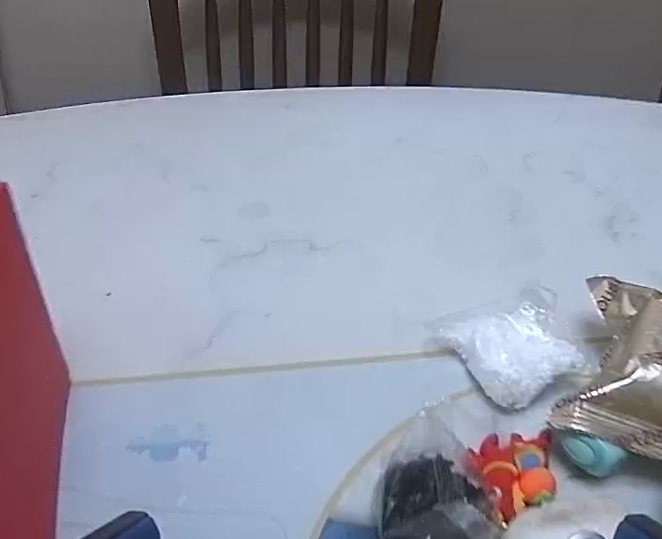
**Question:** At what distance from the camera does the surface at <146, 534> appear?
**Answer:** 5.1 inches

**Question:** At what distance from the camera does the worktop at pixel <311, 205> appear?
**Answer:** 16.6 inches

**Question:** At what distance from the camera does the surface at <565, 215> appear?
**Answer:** 16.6 inches

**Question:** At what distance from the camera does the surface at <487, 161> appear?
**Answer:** 18.5 inches

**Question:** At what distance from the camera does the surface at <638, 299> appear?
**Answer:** 11.7 inches

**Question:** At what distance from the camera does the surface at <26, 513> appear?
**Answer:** 8.7 inches

